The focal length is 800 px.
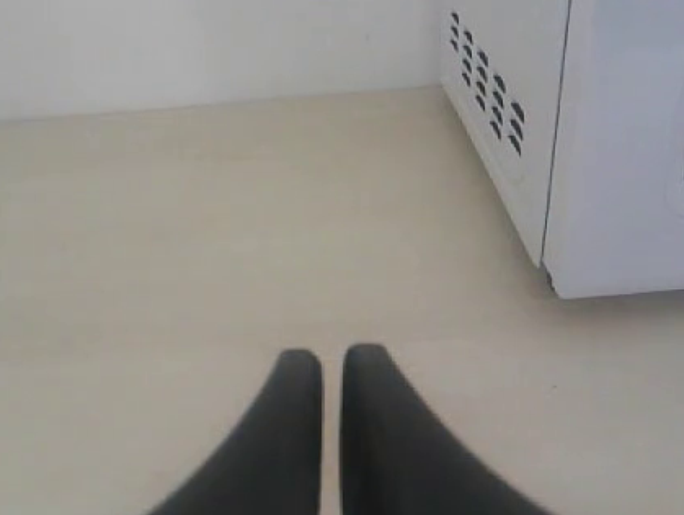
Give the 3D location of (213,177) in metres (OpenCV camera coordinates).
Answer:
(-0.093, -0.058, 0.578)

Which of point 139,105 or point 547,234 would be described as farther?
point 139,105

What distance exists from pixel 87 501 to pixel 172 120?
15.05 inches

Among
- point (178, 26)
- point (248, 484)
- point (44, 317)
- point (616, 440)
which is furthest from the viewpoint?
point (178, 26)

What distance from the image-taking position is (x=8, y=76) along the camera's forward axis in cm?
64.5

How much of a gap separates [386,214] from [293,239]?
6.5 cm

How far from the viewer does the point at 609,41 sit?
32.6 centimetres

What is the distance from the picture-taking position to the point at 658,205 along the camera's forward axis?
1.237ft

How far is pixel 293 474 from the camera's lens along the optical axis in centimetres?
8.1

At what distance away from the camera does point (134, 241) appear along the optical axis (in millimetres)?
511

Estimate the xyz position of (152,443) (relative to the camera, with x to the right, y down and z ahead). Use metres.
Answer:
(-0.087, 0.085, 0.373)

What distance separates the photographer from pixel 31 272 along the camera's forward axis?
1.601ft

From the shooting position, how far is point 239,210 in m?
0.54

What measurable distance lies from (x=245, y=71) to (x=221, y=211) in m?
0.17

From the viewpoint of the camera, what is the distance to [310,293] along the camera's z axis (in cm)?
46.0

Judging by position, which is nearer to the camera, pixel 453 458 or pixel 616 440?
pixel 453 458

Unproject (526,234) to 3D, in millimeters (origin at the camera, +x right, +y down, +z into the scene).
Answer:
(104, -13, 454)

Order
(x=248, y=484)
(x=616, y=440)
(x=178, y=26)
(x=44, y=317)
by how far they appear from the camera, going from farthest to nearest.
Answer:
(x=178, y=26)
(x=44, y=317)
(x=616, y=440)
(x=248, y=484)

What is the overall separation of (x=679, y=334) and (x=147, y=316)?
28.3 centimetres

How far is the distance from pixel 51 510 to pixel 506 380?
8.46 inches

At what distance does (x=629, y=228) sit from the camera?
0.38 m

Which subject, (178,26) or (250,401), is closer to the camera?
(250,401)

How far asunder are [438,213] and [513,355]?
0.14m
